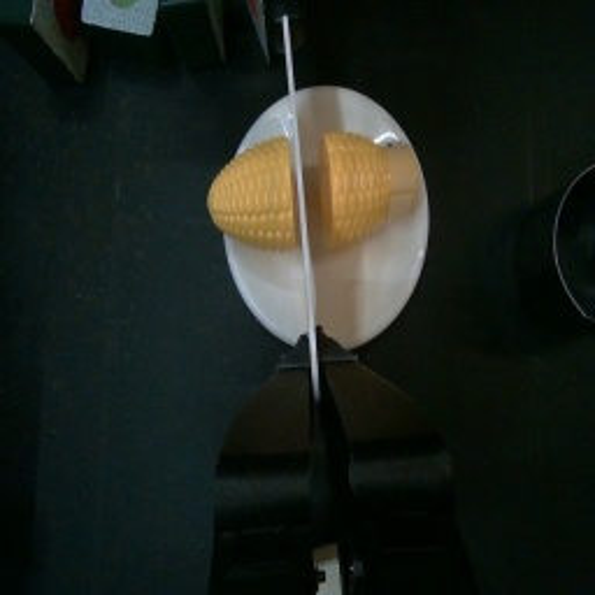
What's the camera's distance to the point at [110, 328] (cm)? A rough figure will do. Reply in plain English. From the lens, the point at [110, 328] is about 17 centimetres away.
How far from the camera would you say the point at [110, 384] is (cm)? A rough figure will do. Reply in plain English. The point at [110, 384] appears at a camera distance of 17 centimetres.
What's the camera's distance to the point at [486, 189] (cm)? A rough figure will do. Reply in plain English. Relative to the camera, the point at [486, 189] sits at a depth of 17 centimetres.
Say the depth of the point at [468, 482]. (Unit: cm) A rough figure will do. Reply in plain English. The z-distance from the camera to the point at [468, 482] is 16 centimetres.
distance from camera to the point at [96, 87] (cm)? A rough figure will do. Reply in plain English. The depth of the point at [96, 87] is 18 centimetres.
